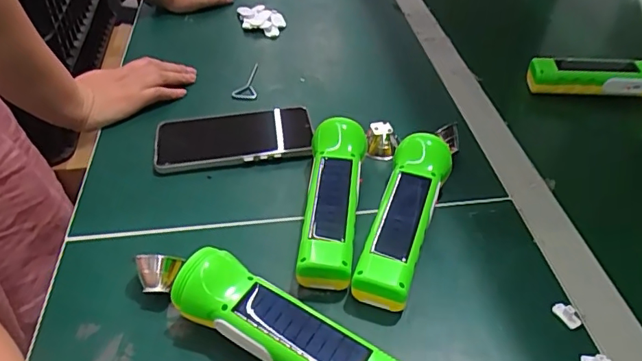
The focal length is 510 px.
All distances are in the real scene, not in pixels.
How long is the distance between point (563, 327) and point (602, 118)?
389 millimetres

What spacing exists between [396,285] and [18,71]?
385 millimetres

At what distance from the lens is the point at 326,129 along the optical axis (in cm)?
48.4

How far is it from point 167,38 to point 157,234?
45.3cm

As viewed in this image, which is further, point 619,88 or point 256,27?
point 256,27

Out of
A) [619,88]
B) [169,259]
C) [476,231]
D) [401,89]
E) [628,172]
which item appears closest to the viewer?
[169,259]

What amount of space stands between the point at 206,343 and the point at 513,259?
9.95 inches

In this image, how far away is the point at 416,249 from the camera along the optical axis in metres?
0.387

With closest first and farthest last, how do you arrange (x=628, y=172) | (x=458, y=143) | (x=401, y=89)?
(x=458, y=143), (x=628, y=172), (x=401, y=89)

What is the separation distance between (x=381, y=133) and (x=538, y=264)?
7.56 inches

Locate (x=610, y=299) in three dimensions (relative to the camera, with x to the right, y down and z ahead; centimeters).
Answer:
(24.3, 10.0, 42.5)

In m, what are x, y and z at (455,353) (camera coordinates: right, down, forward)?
(0.095, 0.122, 0.358)

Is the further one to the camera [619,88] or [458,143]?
[619,88]

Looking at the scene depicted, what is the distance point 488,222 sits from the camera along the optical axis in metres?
0.456

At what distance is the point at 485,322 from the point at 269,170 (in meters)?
0.246

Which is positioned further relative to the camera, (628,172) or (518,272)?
(628,172)

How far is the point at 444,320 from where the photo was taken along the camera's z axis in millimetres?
380

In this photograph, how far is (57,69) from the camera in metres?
0.498

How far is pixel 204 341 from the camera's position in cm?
35.8

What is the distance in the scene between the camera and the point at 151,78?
1.935 ft

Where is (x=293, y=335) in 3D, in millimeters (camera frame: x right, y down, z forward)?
(-18, 101, 328)

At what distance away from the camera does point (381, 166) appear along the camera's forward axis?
51.8 cm

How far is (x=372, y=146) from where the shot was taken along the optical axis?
0.527m
